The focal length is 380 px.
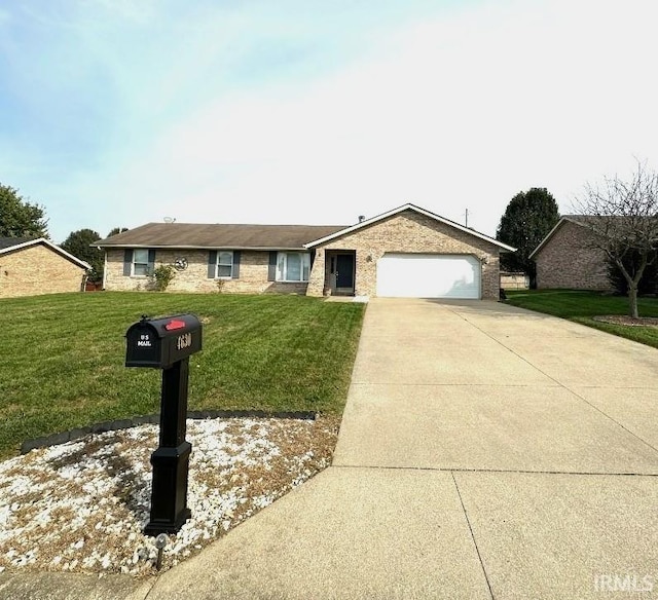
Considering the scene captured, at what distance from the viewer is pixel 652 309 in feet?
46.3

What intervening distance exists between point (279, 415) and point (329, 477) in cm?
124

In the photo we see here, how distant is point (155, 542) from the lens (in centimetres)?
225

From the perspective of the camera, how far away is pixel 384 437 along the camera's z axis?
373 cm

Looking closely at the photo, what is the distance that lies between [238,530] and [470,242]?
61.1 ft

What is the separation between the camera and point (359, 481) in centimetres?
295

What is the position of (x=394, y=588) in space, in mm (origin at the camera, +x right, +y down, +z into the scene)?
(331, 1462, 1950)

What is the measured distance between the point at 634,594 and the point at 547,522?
554mm

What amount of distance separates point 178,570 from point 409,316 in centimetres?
1055

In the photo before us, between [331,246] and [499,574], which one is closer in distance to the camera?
[499,574]

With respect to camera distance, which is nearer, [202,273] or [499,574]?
[499,574]

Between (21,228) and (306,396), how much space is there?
4997cm

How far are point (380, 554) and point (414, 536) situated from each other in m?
0.26

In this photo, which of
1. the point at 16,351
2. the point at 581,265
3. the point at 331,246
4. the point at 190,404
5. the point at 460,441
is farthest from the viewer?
the point at 581,265

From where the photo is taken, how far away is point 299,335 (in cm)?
840

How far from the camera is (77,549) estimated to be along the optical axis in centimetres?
219

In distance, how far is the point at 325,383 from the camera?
207 inches

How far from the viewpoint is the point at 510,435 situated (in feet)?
12.4

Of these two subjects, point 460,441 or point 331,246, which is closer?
point 460,441

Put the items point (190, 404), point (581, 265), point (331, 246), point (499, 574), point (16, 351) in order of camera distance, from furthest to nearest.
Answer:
1. point (581, 265)
2. point (331, 246)
3. point (16, 351)
4. point (190, 404)
5. point (499, 574)

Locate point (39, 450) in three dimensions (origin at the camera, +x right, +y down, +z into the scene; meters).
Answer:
(-2.51, 1.31, 3.34)

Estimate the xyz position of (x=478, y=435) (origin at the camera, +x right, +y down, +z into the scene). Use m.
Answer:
(1.47, 1.33, 3.79)

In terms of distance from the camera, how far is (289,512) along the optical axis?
256 cm
